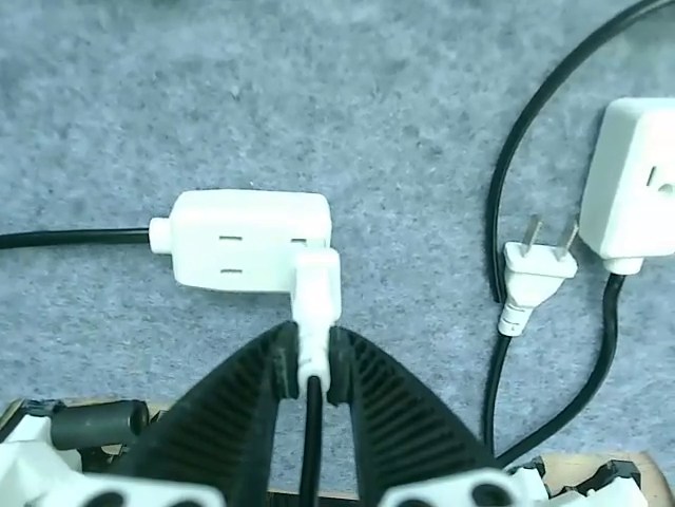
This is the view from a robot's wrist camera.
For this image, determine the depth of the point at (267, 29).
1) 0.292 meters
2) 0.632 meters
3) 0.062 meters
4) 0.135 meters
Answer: 4
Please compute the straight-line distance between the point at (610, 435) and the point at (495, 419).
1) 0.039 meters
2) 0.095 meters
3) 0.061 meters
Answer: 3
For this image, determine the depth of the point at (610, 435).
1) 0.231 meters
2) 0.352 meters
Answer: 1
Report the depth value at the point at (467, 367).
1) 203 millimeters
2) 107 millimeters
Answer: 1
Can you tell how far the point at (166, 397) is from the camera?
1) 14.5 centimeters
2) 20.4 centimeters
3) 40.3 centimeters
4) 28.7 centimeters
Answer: 2
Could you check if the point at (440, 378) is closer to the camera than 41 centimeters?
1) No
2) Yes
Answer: 2
